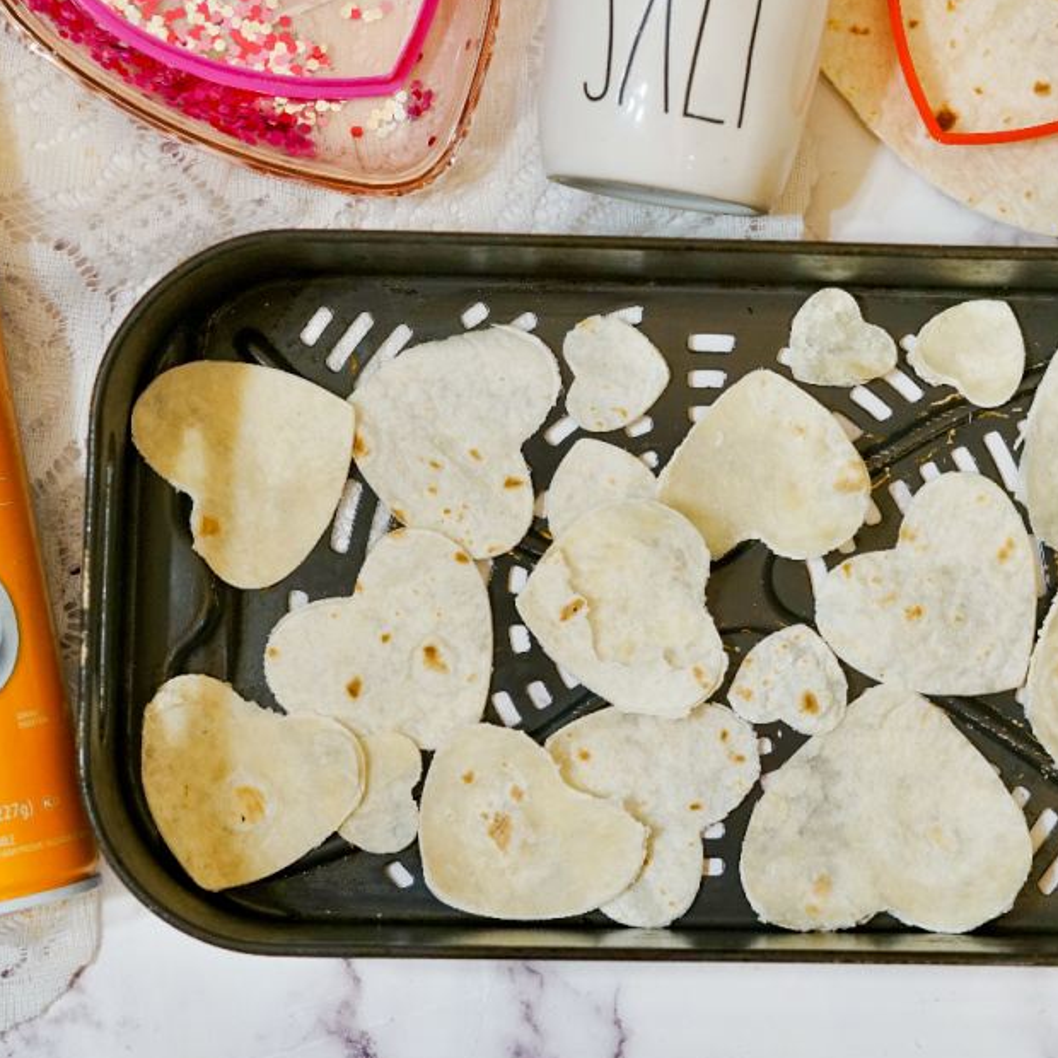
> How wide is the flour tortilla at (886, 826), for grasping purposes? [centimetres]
Probably around 7.3 cm.
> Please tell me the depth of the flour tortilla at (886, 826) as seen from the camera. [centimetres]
Maybe 42.8 cm.
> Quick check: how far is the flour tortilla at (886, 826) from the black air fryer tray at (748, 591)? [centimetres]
Roughly 7.2 cm in a straight line.
